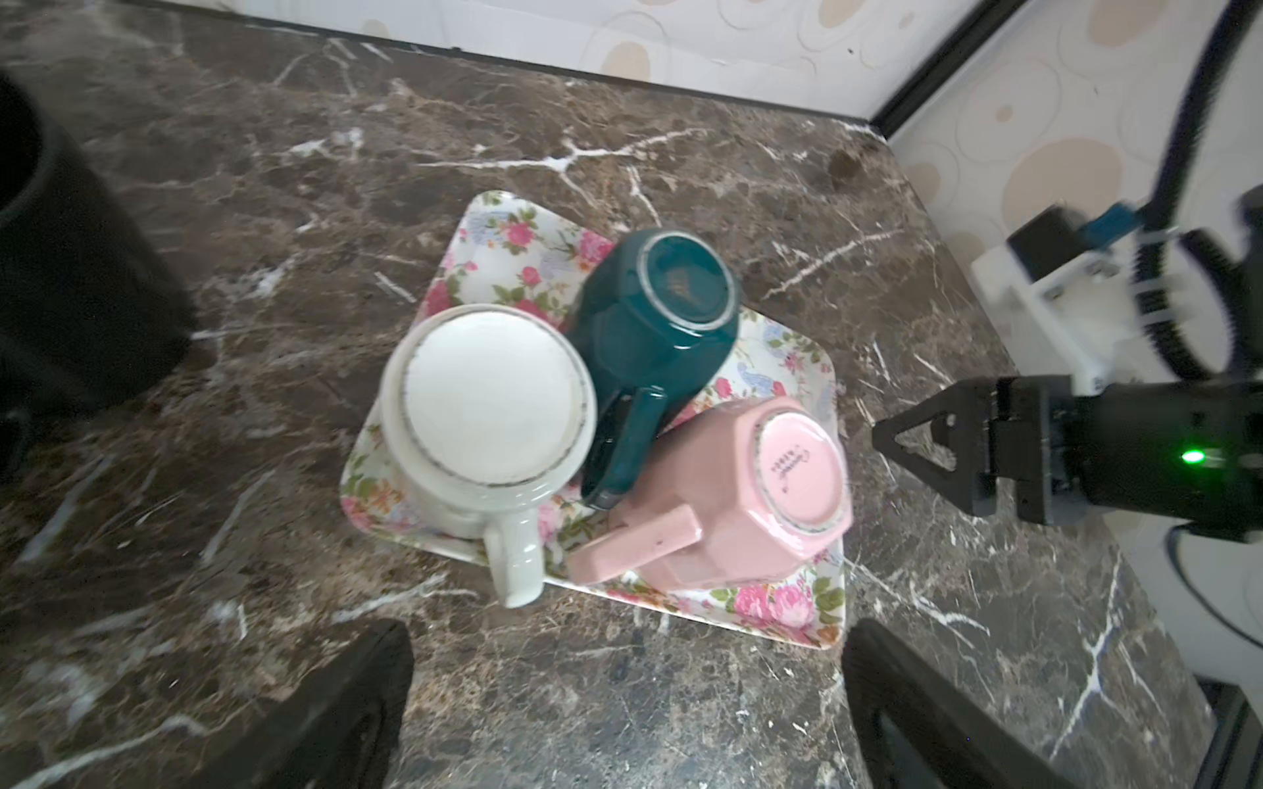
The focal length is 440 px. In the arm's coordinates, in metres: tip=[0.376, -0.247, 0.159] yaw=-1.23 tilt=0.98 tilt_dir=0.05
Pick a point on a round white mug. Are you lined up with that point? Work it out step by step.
Round white mug: at (489, 398)
Going straight down, the gripper lands at: (504, 637)
Gap right in the picture ≈ -0.030 m
Gap up in the picture ≈ 0.078 m
Picture right, in the arm's axes = (cos(yaw), sin(yaw)) = (cos(-1.23), sin(-1.23)) = (0.334, -0.942)
Picture up, in the arm's axes = (-sin(yaw), cos(yaw)) = (0.942, 0.334)
Move = gap right × picture right + gap up × picture up = -0.030 × (0.334, -0.942) + 0.078 × (0.942, 0.334) = (0.063, 0.054) m
Goal = tip + move = (0.376, -0.247) + (0.063, 0.054) = (0.439, -0.193) m
Distance to move = √(0.063² + 0.054²) = 0.083 m
Lined up (within 0.02 m)? 0.083 ≥ 0.02, so no
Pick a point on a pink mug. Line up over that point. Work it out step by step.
Pink mug: at (734, 505)
Going straight down, the gripper lands at: (504, 637)
Gap right in the picture ≈ 0.062 m
Gap up in the picture ≈ 0.043 m
Picture right, in the arm's axes = (cos(yaw), sin(yaw)) = (cos(-1.23), sin(-1.23)) = (0.334, -0.942)
Picture up, in the arm's axes = (-sin(yaw), cos(yaw)) = (0.942, 0.334)
Move = gap right × picture right + gap up × picture up = 0.062 × (0.334, -0.942) + 0.043 × (0.942, 0.334) = (0.061, -0.044) m
Goal = tip + move = (0.376, -0.247) + (0.061, -0.044) = (0.437, -0.291) m
Distance to move = √(0.061² + (-0.044)²) = 0.075 m
Lined up before moving (within 0.02 m)? 0.075 ≥ 0.02, so no
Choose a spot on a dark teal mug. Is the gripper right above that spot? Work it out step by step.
Dark teal mug: at (655, 313)
Going straight down, the gripper lands at: (504, 637)
Gap right in the picture ≈ 0.027 m
Gap up in the picture ≈ 0.110 m
Picture right, in the arm's axes = (cos(yaw), sin(yaw)) = (cos(-1.23), sin(-1.23)) = (0.334, -0.942)
Picture up, in the arm's axes = (-sin(yaw), cos(yaw)) = (0.942, 0.334)
Move = gap right × picture right + gap up × picture up = 0.027 × (0.334, -0.942) + 0.110 × (0.942, 0.334) = (0.113, 0.011) m
Goal = tip + move = (0.376, -0.247) + (0.113, 0.011) = (0.489, -0.236) m
Distance to move = √(0.113² + 0.011²) = 0.114 m
Lined up (within 0.02 m)? 0.114 ≥ 0.02, so no
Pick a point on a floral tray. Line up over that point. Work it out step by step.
Floral tray: at (520, 258)
Going straight down, the gripper lands at: (504, 637)
Gap right in the picture ≈ -0.015 m, after correcting for the viewing angle (in raw pixels, the point is right of the landing spot)
Gap up in the picture ≈ 0.211 m
Picture right, in the arm's axes = (cos(yaw), sin(yaw)) = (cos(-1.23), sin(-1.23)) = (0.334, -0.942)
Picture up, in the arm's axes = (-sin(yaw), cos(yaw)) = (0.942, 0.334)
Move = gap right × picture right + gap up × picture up = -0.015 × (0.334, -0.942) + 0.211 × (0.942, 0.334) = (0.194, 0.085) m
Goal = tip + move = (0.376, -0.247) + (0.194, 0.085) = (0.570, -0.162) m
Distance to move = √(0.194² + 0.085²) = 0.212 m
Lined up before moving (within 0.02 m)? 0.212 ≥ 0.02, so no
